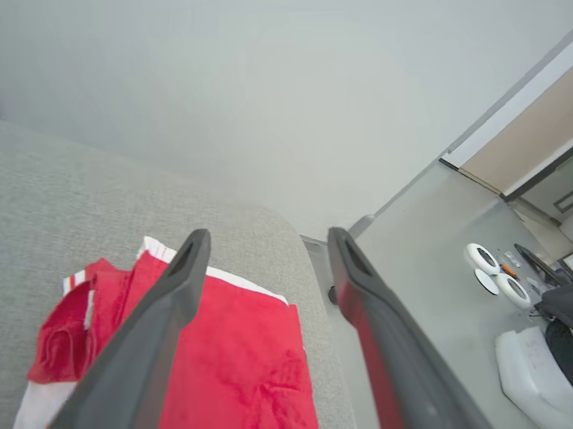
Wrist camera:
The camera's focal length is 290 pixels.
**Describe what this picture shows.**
Two dark gripper fingers are held over a red cloth item with white trim on a grey surface, with a pale wall behind and a floor with some white objects on the right.

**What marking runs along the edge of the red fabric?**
A white band runs along the edge of the red fabric.

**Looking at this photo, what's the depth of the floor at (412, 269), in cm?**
Its depth is about 145.2 cm.

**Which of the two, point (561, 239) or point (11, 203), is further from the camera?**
That would be point (561, 239).

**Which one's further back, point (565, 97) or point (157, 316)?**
Point (565, 97) is the more distant one.

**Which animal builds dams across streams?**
The beaver

